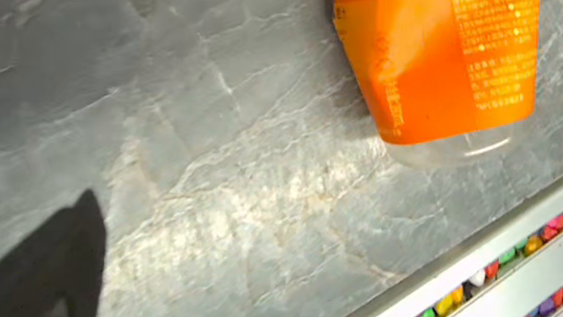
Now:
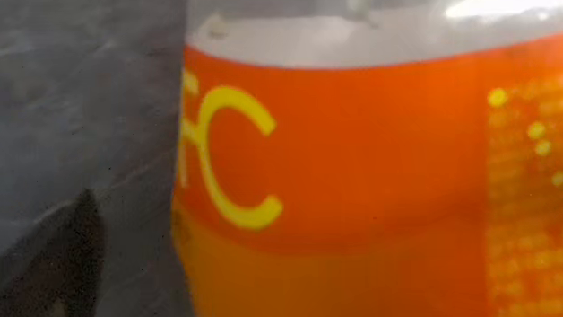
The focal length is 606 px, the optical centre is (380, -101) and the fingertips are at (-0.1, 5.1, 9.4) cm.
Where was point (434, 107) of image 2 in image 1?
out of view
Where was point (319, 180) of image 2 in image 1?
out of view
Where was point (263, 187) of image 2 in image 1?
out of view
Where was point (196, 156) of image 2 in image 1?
out of view
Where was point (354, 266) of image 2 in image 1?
[408, 3]
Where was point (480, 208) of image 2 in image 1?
out of view
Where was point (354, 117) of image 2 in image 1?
out of view
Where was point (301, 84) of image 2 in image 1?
out of view
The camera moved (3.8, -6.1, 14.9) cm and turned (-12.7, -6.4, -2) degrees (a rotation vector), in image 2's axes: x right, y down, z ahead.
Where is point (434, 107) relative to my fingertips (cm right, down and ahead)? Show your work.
Match in image 1: out of view, so can't triangulate
Depth ≈ 7.8 cm
Right of the camera ≈ 0.7 cm
Down from the camera ≈ 2.5 cm
From the fingertips = (right, down, depth) - fingertips = (0.7, 2.5, 7.8) - (-0.1, 5.1, 9.4) = (0.8, -2.6, -1.6) cm
Would the fingertips close on that exact spot? no
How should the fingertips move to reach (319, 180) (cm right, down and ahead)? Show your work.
Match in image 1: out of view, so can't triangulate
Depth ≈ 7.9 cm
Right of the camera ≈ -0.8 cm
Down from the camera ≈ 3.4 cm
From the fingertips = (right, down, depth) - fingertips = (-0.8, 3.4, 7.9) - (-0.1, 5.1, 9.4) = (-0.7, -1.7, -1.5) cm
Would the fingertips close on that exact spot? no
